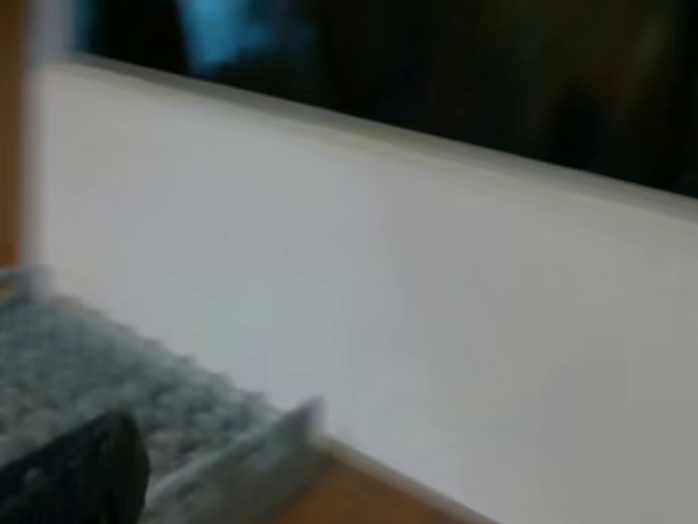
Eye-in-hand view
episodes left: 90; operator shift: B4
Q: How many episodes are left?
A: 90 episodes
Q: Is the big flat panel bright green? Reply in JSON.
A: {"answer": "no"}
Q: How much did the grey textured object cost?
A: Can't tell from the photo.
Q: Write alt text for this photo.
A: A blurry, tilted view of a pale upright surface with a dark area above it and a grey textured object at lower left.
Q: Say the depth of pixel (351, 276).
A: About 0.717 metres
